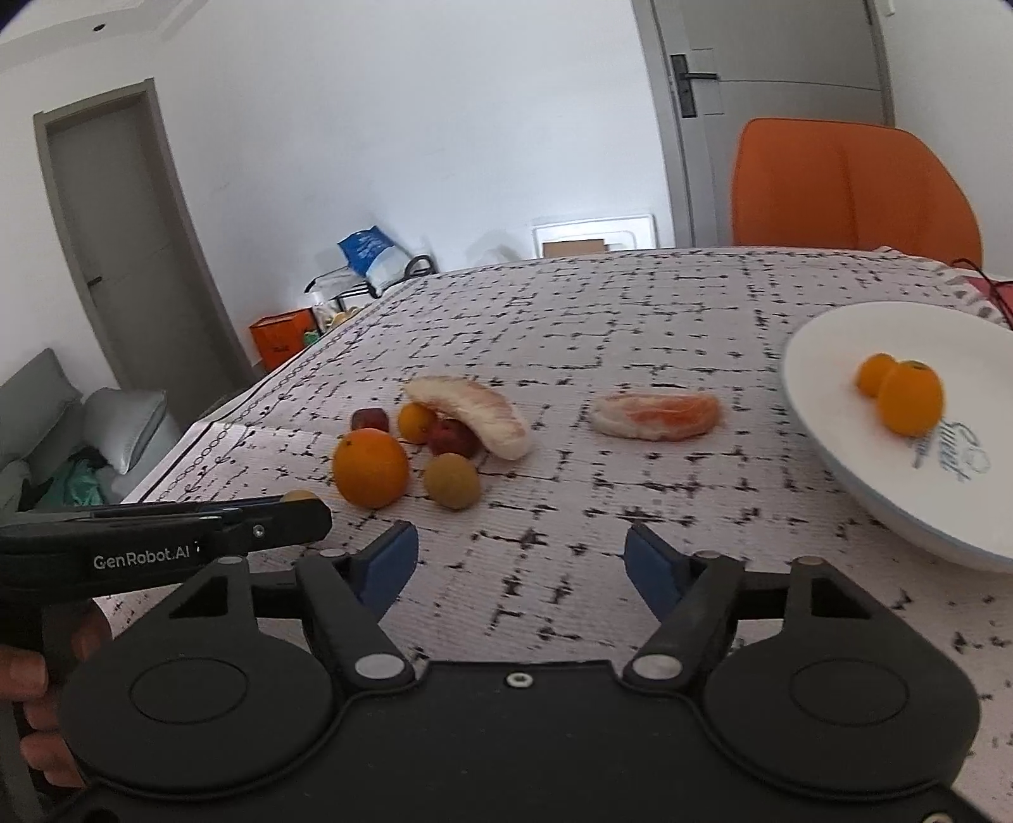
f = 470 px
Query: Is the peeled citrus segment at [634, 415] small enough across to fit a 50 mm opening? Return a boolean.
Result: True
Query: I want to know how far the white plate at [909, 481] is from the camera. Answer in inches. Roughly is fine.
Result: It's roughly 6 in from the lens.
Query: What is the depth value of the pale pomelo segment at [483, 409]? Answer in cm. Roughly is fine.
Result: 24 cm.
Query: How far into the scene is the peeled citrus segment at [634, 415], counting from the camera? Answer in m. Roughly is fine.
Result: Looks like 0.23 m.
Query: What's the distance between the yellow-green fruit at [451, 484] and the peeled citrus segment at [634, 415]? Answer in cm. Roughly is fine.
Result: Straight line: 9 cm.
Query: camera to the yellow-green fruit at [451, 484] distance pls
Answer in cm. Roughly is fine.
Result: It's about 21 cm away.
